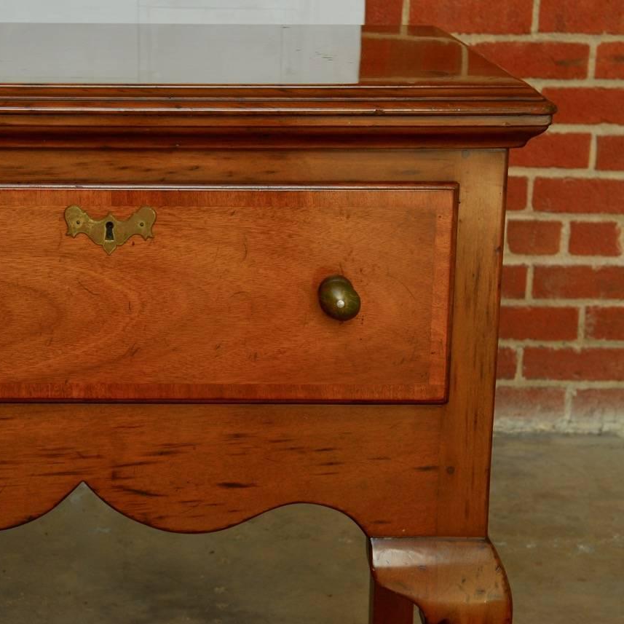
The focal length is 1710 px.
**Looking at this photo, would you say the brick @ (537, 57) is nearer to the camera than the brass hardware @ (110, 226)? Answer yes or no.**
No.

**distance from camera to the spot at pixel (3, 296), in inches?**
64.6 in.

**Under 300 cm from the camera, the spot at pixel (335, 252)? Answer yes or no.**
Yes.

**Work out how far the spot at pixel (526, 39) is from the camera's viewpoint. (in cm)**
It's about 288.5 cm away.

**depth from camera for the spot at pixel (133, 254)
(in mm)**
Around 1634 mm.

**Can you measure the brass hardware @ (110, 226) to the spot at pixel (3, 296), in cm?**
Best guess: 12.3 cm.

